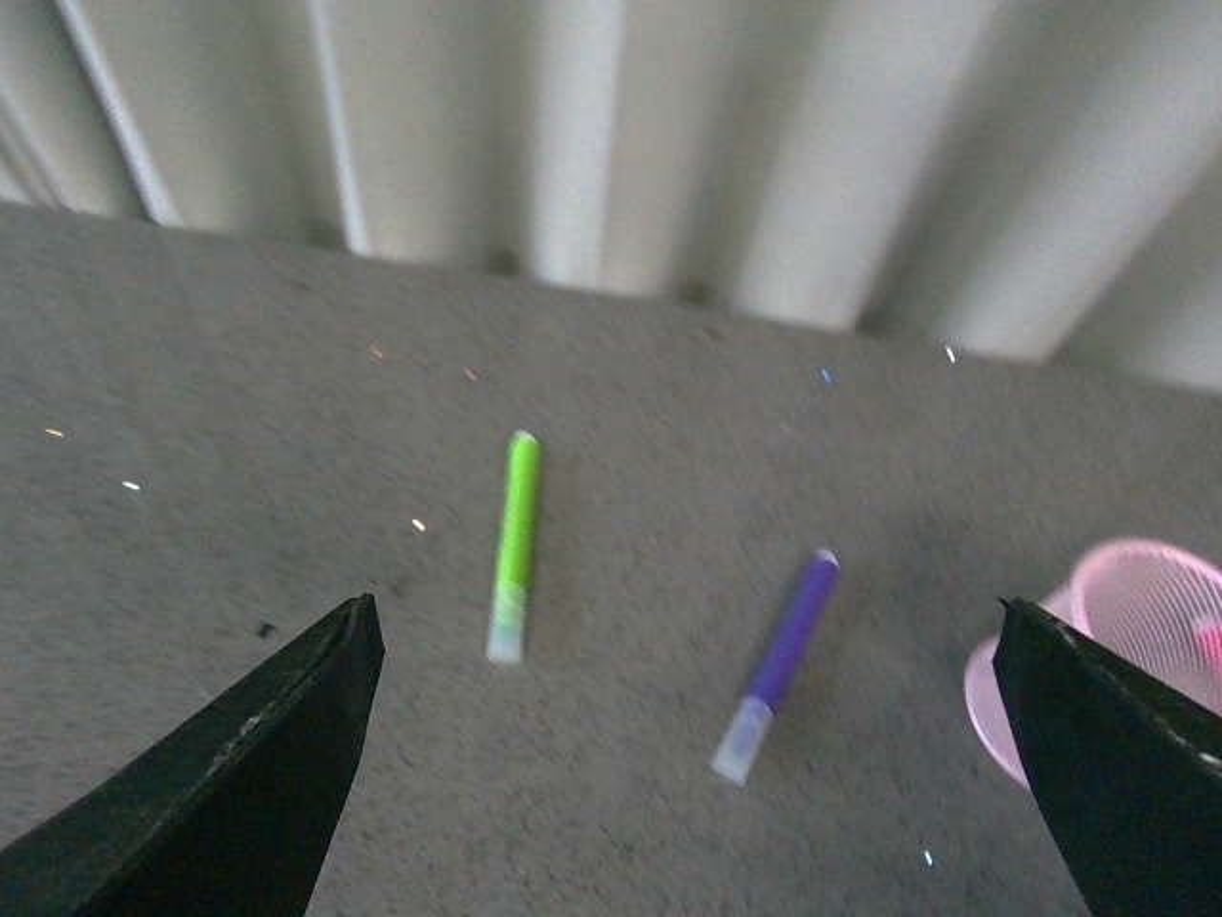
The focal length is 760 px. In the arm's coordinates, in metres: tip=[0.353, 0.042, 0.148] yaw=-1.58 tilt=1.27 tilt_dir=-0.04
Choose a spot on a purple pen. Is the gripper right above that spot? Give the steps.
Purple pen: at (760, 702)
Going straight down, the gripper lands: below the image
Offset right in the image ≈ 0.086 m
Offset up in the image ≈ 0.109 m
Image right, in the arm's axes = (cos(yaw), sin(yaw)) = (cos(-1.58), sin(-1.58)) = (-0.009, -1.000)
Image up, in the arm's axes = (-sin(yaw), cos(yaw)) = (1.000, -0.009)
Move = offset right * image right + offset up * image up = 0.086 * (-0.009, -1.000) + 0.109 * (1.000, -0.009) = (0.108, -0.087) m
Goal = tip + move = (0.353, 0.042) + (0.108, -0.087) = (0.461, -0.045) m
Distance to move = sqrt(0.108^2 + (-0.087)^2) = 0.139 m
Lined up (within 0.02 m)? 0.139 >= 0.02, so no
